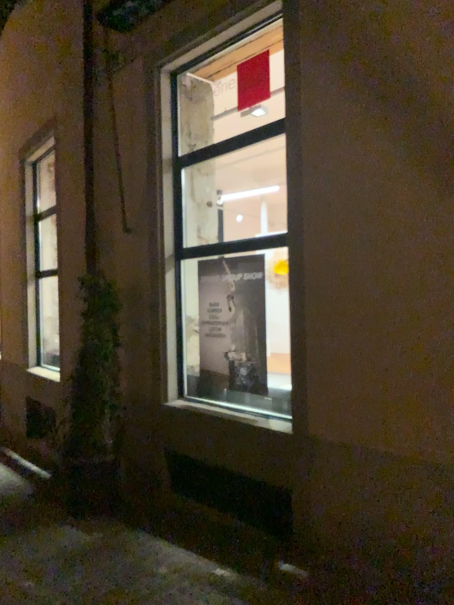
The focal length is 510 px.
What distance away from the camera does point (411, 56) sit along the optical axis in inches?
111

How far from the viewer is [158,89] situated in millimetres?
4719

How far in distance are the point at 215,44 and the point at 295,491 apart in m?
3.48

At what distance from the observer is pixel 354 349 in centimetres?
311

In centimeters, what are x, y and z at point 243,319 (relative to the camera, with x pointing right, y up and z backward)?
(14, -19, -417)

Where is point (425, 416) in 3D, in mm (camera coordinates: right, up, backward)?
(1090, -656, -2775)

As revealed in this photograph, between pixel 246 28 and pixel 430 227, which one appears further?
pixel 246 28

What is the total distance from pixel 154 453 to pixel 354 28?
146 inches

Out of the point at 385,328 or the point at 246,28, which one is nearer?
the point at 385,328

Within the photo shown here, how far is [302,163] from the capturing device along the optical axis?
3369 mm

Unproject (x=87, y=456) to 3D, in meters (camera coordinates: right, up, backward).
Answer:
(-1.25, -1.45, -4.58)

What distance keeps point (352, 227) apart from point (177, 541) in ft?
8.53

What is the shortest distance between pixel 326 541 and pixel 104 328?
255 cm

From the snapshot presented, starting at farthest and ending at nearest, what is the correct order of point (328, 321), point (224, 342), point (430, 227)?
point (224, 342) → point (328, 321) → point (430, 227)

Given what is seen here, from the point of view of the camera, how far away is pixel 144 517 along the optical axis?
4227 mm

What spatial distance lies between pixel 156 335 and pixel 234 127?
1999 millimetres

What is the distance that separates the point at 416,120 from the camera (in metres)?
2.81

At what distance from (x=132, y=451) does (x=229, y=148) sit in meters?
2.86

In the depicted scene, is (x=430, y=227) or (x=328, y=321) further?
(x=328, y=321)

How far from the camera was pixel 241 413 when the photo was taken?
13.1ft

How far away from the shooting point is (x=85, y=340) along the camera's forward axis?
463 cm

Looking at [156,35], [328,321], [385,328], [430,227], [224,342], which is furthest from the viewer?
[156,35]

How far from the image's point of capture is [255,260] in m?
4.11
